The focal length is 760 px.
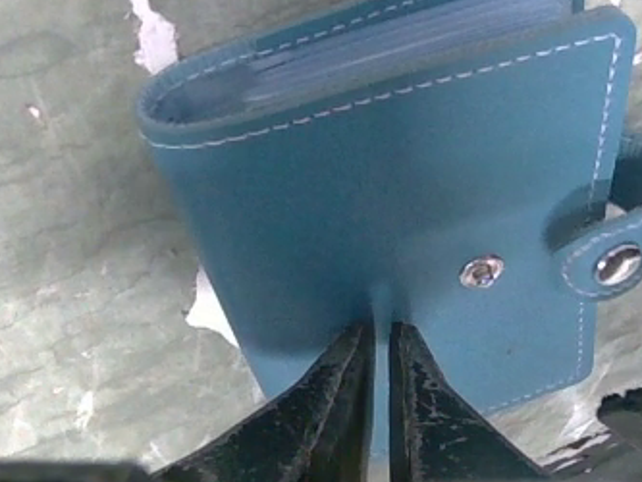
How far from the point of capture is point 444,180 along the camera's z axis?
121 mm

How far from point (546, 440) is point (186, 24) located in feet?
0.60

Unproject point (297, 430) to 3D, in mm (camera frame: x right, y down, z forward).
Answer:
(-3, 23, 90)

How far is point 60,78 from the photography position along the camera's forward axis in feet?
0.38

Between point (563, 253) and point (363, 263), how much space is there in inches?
1.47

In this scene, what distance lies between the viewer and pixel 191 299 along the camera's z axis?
0.494 ft

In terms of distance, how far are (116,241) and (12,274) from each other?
0.057 ft

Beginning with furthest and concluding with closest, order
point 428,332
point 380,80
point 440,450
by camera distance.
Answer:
1. point 428,332
2. point 380,80
3. point 440,450

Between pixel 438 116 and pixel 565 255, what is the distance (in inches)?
1.63

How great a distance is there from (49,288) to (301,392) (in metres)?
0.06

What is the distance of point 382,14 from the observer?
120 mm

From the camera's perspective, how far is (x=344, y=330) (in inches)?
5.53

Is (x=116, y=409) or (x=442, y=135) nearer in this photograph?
(x=442, y=135)

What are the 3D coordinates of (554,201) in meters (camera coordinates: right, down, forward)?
(0.041, -0.007, 0.130)

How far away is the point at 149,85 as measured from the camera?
0.12 meters

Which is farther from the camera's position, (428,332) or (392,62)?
(428,332)

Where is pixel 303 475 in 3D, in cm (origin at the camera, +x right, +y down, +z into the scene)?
(-0.2, 2.3, 7.6)

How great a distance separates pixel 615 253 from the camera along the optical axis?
0.13 m

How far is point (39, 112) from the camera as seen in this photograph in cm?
11.7

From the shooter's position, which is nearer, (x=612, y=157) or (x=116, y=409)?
(x=612, y=157)

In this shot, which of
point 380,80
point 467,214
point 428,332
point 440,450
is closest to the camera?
point 440,450

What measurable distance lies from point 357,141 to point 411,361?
0.113ft

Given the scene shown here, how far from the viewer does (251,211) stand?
0.387 ft
